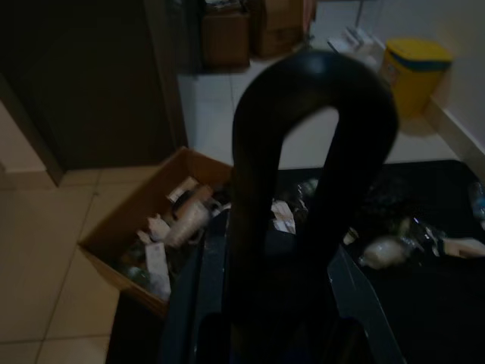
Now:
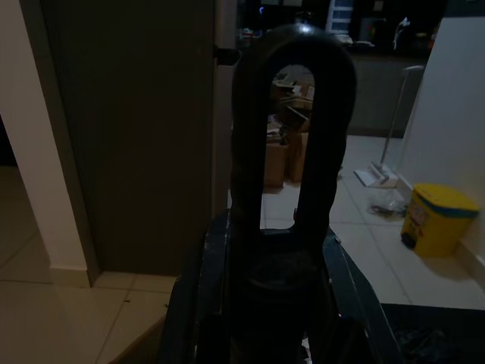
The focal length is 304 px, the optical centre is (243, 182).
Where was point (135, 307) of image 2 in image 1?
[103, 199]
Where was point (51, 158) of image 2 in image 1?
out of view
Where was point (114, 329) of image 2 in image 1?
[85, 220]
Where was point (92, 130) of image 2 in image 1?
out of view
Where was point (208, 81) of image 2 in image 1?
out of view
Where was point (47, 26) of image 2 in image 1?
out of view
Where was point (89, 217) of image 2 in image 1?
[29, 115]
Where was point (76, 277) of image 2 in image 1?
[38, 179]
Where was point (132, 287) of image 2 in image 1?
[99, 182]
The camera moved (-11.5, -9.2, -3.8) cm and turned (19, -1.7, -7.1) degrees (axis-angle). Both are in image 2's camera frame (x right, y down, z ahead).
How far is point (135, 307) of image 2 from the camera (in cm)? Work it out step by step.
In image 1: (103, 199)
Lens distortion: small
Without the rotation = (103, 199) rotated by (-19, 1.7, 7.1) degrees = (97, 286)
Shift in x = 97 - 135 = -38 px
Pixels from centre = 97 - 243 = -146 px
Depth = (focal length * move right - pixels from centre * move ahead) / shift = (304 * (-11.5) - (-146) * (-3.8)) / (-38) = (-3496 - 554.8) / (-38) = -4050.8 / (-38) = 106.6 cm
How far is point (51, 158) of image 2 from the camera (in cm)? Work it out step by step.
In image 1: out of view, so can't triangulate
Depth ≈ 91.5 cm
